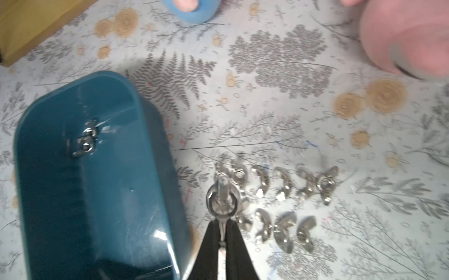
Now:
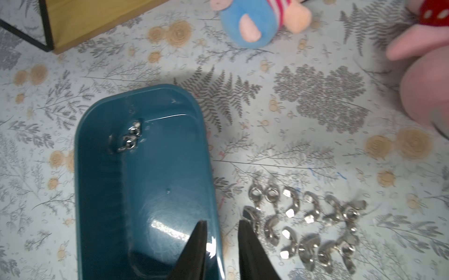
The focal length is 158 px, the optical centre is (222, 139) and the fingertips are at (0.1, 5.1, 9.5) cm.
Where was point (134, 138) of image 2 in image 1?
[89, 140]
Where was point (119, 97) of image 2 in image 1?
[54, 94]
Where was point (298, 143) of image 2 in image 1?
[262, 116]
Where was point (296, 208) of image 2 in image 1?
[265, 187]
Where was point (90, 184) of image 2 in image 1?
[39, 194]
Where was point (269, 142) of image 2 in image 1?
[231, 121]
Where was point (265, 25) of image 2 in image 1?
out of view
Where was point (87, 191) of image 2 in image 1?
[36, 203]
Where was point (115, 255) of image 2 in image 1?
[78, 266]
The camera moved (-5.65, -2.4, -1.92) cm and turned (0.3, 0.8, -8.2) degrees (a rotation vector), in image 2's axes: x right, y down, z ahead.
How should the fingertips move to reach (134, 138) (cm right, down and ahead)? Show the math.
Match in image 1: (89, 140)
Lens distortion: small
With the camera's turn undone = (89, 140) rotated by (-0.3, -0.8, 8.2) degrees = (86, 121)
Shift in x = 86 − 134 = -48 px
Pixels from centre = 86 − 222 = -136 px
Depth = (focal length × move right − pixels from centre × move ahead) ÷ shift = (158 × (-5.65) − (-136) × (-1.92)) ÷ (-48) = (-892.7 − 261.12) ÷ (-48) = -1153.82 ÷ (-48) = 24.0 cm
Right of the camera = (x − centre x) × depth ÷ focal length = (134 − 222) × 24.0 ÷ 158 = -13.4 cm
Down from the camera = (y − centre y) × depth ÷ focal length = (138 − 139) × 24.0 ÷ 158 = -0.2 cm
Offset = (right, down, depth) − fingertips = (-13.4, -0.2, 24.0) − (0.1, 5.1, 9.5) = (-13.5, -5.3, 14.5) cm
Between the fingers? no
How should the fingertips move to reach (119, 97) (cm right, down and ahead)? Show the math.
Match in image 1: (54, 94)
Lens distortion: small
With the camera's turn undone = (54, 94) rotated by (-0.3, -0.8, 8.2) degrees = (58, 70)
Shift in x = 58 − 119 = -61 px
Pixels from centre = 58 − 222 = -164 px
Depth = (focal length × move right − pixels from centre × move ahead) ÷ shift = (158 × (-5.65) − (-164) × (-1.92)) ÷ (-61) = (-892.7 − 314.88) ÷ (-61) = -1207.58 ÷ (-61) = 19.8 cm
Right of the camera ≈ -12.9 cm
Down from the camera ≈ -5.0 cm
Offset = (right, down, depth) − fingertips = (-12.9, -5.0, 19.8) − (0.1, 5.1, 9.5) = (-13.0, -10.1, 10.3) cm
Between the fingers? no
